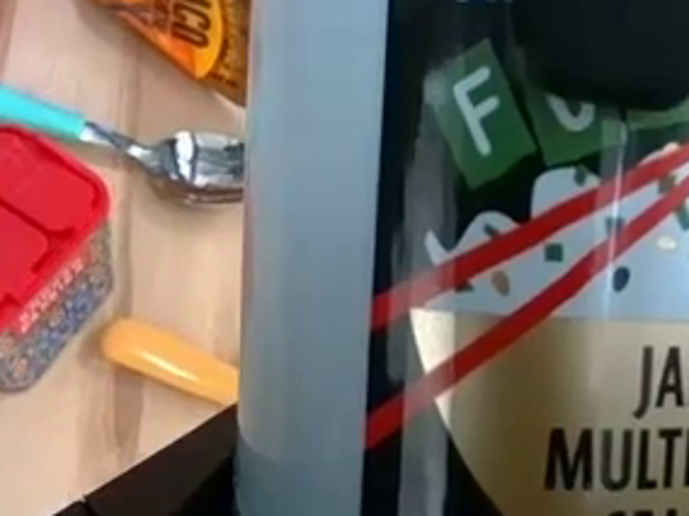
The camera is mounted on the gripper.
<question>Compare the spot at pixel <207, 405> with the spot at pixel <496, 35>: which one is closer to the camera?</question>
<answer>spot at pixel <496, 35></answer>
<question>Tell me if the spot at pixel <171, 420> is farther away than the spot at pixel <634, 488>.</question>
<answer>Yep.</answer>
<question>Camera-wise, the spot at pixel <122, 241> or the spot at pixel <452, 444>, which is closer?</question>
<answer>spot at pixel <452, 444></answer>
